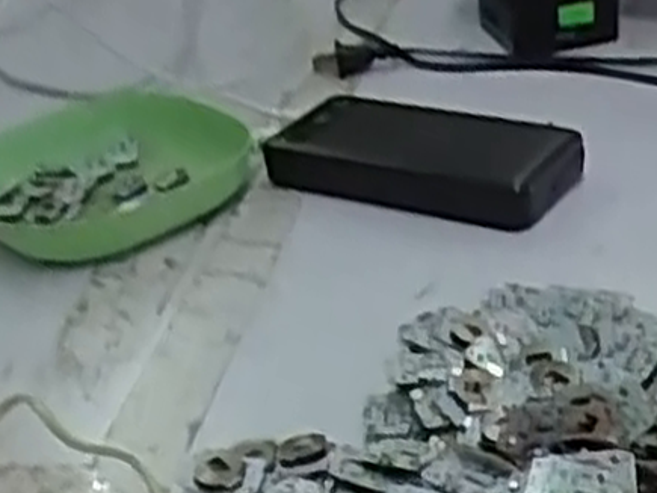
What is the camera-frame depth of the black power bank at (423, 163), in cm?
61.8
